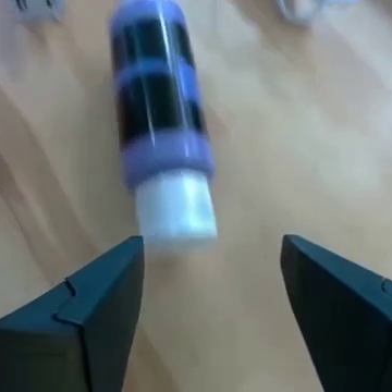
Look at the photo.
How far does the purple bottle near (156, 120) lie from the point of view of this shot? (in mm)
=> around 118 millimeters
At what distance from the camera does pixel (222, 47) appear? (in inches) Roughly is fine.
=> around 7 inches
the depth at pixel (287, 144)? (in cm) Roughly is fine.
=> around 16 centimeters
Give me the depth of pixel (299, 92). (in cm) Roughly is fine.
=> around 17 centimeters
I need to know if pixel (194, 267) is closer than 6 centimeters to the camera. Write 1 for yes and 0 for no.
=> 0
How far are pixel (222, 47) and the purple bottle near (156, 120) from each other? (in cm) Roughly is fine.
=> around 8 centimeters
